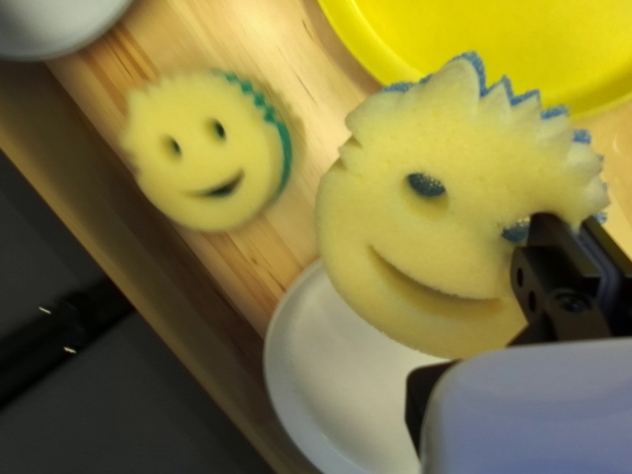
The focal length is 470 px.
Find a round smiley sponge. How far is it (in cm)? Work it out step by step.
Location: (204, 138)
Edges: (178, 75), (241, 224)
Size in pixels = √((241 - 178)² + (224 - 75)²) = 162 px
Actual size ≈ 9.8 cm
Depth = focal length · actual size / size in pixels = 470 · 9.8 / 162 = 28.4 cm
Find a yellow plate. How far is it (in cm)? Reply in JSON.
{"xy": [587, 50], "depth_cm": 26.9}
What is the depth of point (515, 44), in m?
0.275
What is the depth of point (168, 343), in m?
0.408
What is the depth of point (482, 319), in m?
0.170
